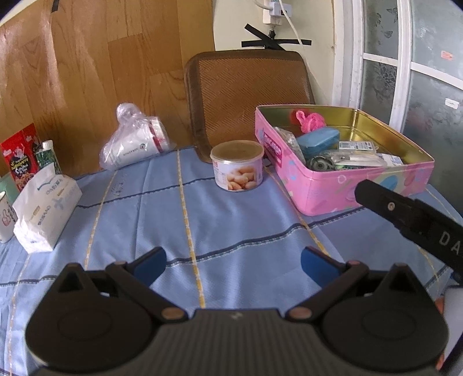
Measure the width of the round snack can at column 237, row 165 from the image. 7.5 centimetres
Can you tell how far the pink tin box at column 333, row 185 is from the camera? 25.0 centimetres
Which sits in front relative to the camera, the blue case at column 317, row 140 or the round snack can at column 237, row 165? the round snack can
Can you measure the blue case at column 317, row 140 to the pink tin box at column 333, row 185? 16.8 centimetres
